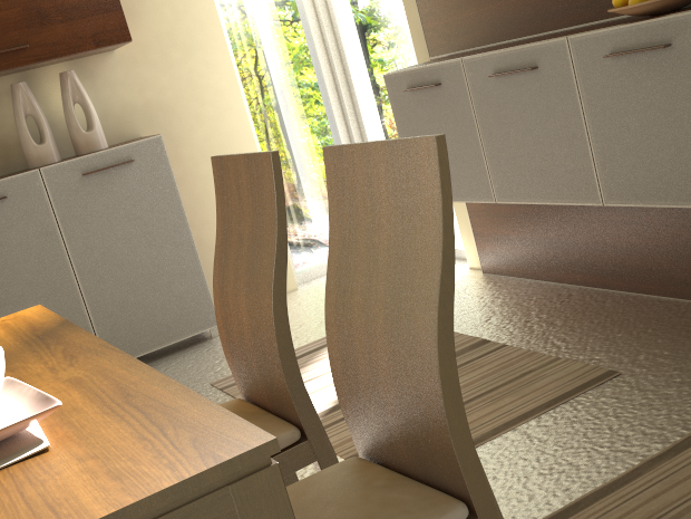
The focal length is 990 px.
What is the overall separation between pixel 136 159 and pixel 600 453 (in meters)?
2.84

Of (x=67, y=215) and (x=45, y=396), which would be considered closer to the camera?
(x=45, y=396)

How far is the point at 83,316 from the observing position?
4.61m

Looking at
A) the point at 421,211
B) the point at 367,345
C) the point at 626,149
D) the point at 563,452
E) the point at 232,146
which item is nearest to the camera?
the point at 421,211

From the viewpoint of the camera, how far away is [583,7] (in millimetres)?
3506

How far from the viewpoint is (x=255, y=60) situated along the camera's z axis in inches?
212

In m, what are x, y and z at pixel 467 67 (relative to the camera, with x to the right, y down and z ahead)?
(0.45, -0.71, 3.66)

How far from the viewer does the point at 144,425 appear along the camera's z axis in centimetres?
124

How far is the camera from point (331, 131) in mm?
5613

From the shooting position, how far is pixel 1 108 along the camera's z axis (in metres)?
4.72

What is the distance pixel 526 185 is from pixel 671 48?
923 millimetres

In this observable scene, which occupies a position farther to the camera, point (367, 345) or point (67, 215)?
point (67, 215)

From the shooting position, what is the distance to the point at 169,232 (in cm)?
476

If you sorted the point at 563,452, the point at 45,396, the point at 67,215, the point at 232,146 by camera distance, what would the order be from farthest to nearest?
the point at 232,146 → the point at 67,215 → the point at 563,452 → the point at 45,396

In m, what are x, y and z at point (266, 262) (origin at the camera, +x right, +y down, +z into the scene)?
(-0.16, 0.01, 1.99)

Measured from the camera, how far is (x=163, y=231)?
187 inches

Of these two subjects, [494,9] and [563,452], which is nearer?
[563,452]

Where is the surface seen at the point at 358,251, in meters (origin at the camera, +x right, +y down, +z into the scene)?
(0.02, -0.01, 1.66)

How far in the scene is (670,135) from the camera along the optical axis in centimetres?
287

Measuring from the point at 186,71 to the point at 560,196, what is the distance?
2.40m

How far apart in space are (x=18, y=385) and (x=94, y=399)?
0.13m

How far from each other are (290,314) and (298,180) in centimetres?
92

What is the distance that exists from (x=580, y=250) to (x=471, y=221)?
757mm
